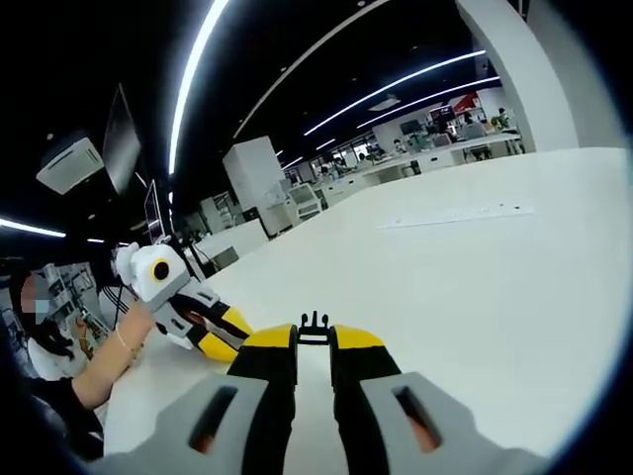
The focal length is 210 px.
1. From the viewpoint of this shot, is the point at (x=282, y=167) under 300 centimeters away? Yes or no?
no
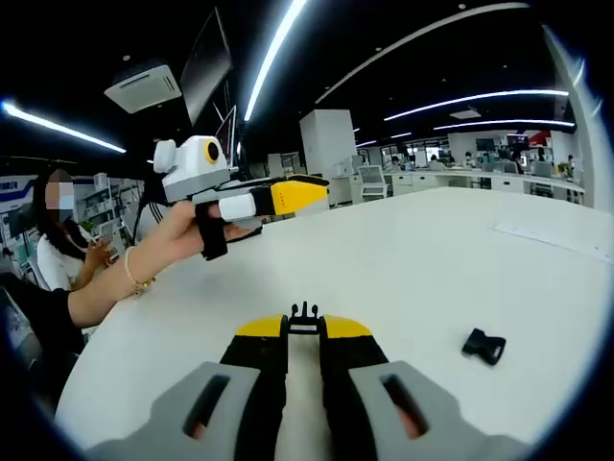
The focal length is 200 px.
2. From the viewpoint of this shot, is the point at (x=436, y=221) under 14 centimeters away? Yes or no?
no
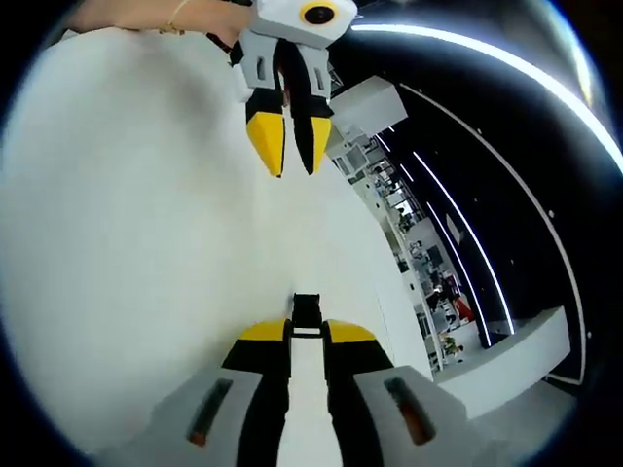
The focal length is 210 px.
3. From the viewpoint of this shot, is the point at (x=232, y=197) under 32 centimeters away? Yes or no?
yes
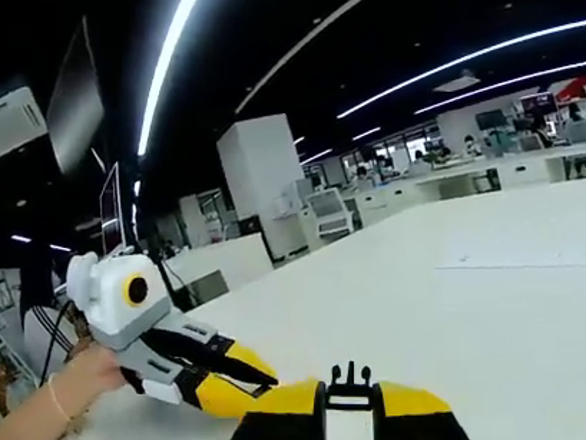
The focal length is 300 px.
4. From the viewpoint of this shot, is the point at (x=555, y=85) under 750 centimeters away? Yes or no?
yes
